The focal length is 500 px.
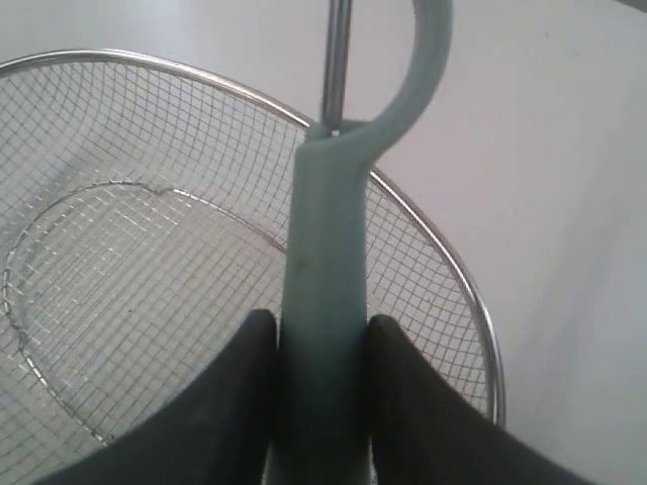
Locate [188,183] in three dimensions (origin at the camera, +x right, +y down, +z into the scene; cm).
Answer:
(-8.0, -2.2, 29.8)

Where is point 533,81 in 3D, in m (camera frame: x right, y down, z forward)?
(0.143, -0.094, 0.340)

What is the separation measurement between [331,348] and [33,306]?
23.1 cm

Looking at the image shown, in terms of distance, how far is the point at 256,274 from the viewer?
27.7 centimetres

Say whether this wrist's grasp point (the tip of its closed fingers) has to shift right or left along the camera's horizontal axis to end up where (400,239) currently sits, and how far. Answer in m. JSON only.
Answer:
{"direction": "right", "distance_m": 0.042}

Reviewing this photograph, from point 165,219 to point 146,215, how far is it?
0.039 feet

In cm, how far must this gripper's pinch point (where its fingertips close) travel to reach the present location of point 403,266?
15.0

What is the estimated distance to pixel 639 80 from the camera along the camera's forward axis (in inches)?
13.43

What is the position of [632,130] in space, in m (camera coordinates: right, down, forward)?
(0.198, -0.057, 0.322)

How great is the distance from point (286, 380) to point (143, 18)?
33.6 cm

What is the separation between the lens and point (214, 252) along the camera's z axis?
283 mm

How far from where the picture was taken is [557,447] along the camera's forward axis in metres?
0.239

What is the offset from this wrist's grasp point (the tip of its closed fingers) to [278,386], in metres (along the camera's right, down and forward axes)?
(-0.009, 0.003, -0.016)

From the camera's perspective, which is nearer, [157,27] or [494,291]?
[494,291]

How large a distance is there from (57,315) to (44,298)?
0.042 feet

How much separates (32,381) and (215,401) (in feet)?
0.731

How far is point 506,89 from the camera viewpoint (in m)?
0.337

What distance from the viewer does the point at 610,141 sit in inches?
12.51

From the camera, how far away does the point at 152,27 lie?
0.357 meters

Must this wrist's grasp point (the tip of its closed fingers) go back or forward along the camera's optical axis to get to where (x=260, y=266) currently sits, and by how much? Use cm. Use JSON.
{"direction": "forward", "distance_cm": 15.9}

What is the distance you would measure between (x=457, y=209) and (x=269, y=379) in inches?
8.59

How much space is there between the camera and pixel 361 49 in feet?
1.144

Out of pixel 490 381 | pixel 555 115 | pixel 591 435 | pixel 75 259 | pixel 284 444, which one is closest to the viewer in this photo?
pixel 284 444

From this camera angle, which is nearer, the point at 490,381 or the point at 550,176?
the point at 490,381

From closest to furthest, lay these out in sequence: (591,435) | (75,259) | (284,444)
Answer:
(284,444)
(591,435)
(75,259)

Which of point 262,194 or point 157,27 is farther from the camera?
point 157,27

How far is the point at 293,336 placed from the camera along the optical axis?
10.3 cm
